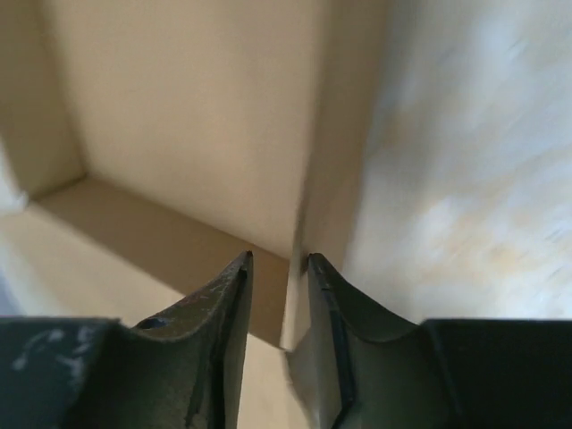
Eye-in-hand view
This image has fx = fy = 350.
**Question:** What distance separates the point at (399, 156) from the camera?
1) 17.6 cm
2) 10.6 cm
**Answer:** 1

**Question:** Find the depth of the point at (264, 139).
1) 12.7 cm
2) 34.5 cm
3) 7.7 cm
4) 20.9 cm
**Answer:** 4

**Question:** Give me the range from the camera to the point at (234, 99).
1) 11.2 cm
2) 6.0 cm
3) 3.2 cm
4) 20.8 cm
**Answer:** 4

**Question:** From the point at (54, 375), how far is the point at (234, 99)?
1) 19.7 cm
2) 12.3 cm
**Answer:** 1

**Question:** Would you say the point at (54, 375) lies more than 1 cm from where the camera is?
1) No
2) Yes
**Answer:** 2

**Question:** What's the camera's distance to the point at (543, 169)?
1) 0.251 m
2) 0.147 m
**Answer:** 2

